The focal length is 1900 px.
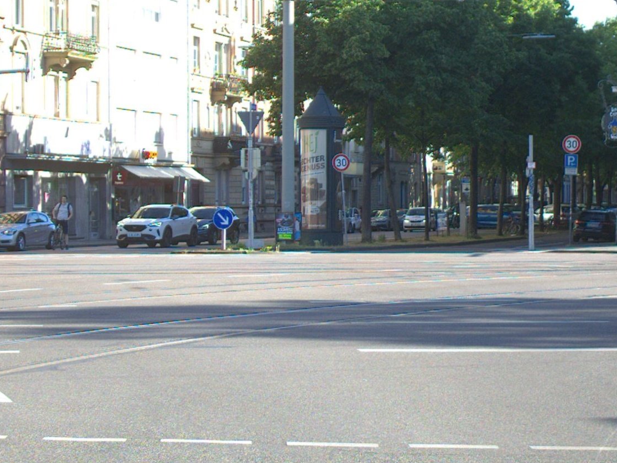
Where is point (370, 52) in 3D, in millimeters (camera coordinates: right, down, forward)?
(2154, -6182, 66007)

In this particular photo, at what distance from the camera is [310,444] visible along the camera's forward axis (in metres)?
10.9

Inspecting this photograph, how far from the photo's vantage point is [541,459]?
10.5 m

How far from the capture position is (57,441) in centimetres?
1094

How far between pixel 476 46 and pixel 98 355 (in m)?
54.4

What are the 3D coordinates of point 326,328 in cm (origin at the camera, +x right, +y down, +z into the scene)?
(19, 99, 1946)

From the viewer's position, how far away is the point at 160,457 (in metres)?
10.2

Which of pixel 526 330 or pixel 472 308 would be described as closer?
pixel 526 330

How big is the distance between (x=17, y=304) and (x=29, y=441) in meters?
13.1

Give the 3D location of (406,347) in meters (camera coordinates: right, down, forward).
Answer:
(0.90, 1.06, 17.49)

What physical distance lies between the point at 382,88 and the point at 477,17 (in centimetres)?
434

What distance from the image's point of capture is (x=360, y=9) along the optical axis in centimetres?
6604

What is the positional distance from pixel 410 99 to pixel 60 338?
2011 inches

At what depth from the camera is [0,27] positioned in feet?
243

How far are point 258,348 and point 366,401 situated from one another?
13.3 ft

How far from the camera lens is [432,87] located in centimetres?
6851

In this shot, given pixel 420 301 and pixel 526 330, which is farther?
pixel 420 301

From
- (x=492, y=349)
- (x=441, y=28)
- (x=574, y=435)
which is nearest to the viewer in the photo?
(x=574, y=435)

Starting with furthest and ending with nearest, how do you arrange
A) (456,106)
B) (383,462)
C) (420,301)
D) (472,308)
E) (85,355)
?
(456,106) → (420,301) → (472,308) → (85,355) → (383,462)

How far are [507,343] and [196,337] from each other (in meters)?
2.97

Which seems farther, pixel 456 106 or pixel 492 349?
pixel 456 106

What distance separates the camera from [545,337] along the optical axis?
61.1 feet

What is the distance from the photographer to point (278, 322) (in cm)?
2027
